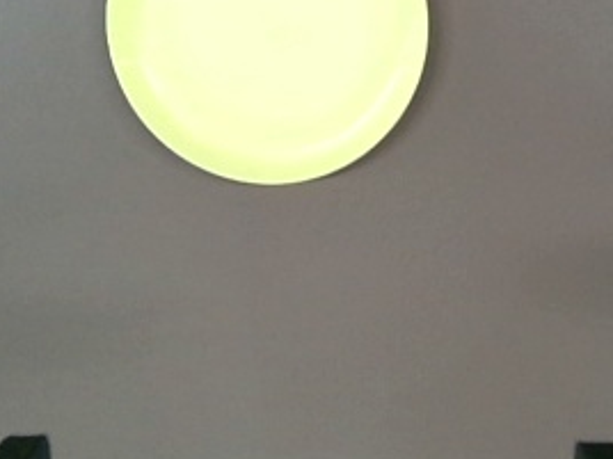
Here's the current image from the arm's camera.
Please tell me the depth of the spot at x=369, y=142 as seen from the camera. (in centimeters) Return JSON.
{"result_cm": 52.3}
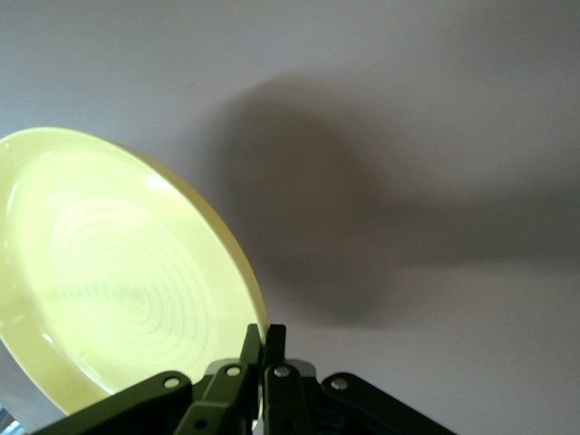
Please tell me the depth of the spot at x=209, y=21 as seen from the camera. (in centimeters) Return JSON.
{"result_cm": 20.7}
